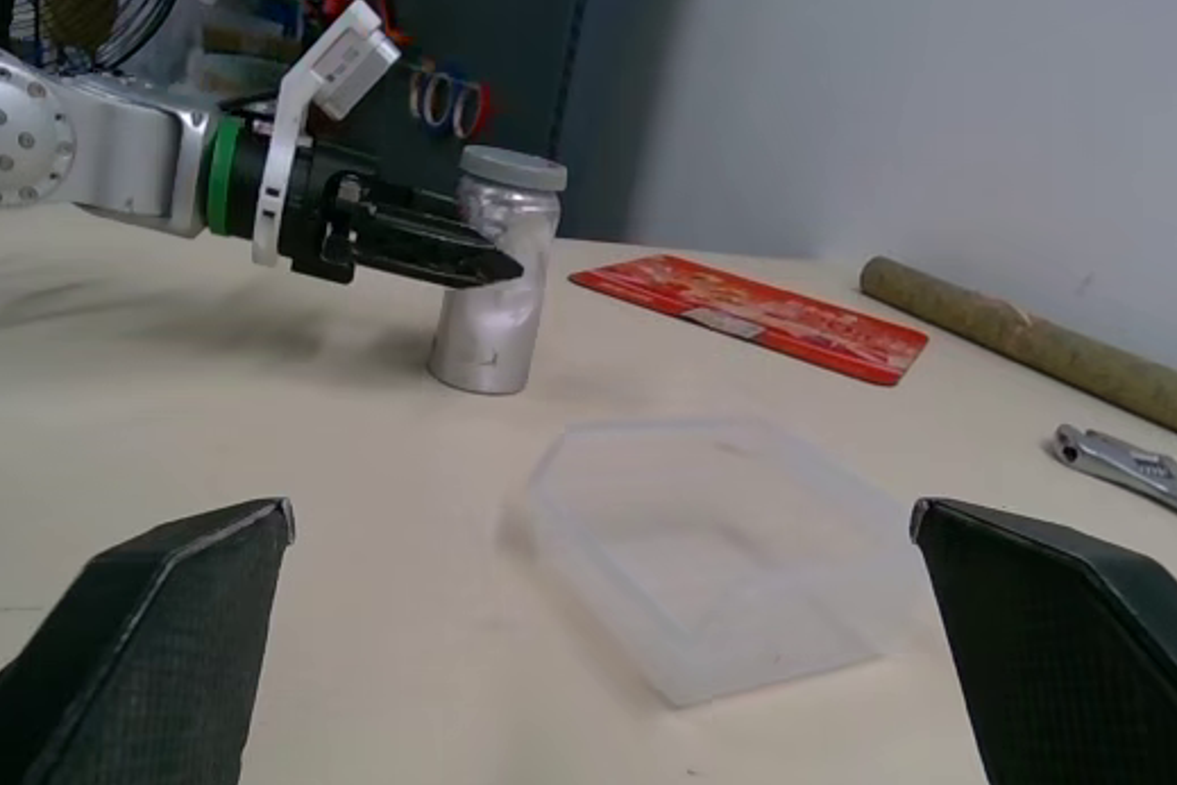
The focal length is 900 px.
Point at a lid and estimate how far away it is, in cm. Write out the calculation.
Location: (525, 171)
Endpoints: (464, 158), (566, 180)
Size in pixels = √((566 − 464)² + (180 − 158)²) = 104 px
Physical size ≈ 4.9 cm
Distance from the camera = focal length × physical size ÷ size in pixels = 900 × 4.9 ÷ 104 = 42.4 cm
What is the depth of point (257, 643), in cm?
9.2
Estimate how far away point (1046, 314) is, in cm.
81.7
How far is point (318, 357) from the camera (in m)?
0.45
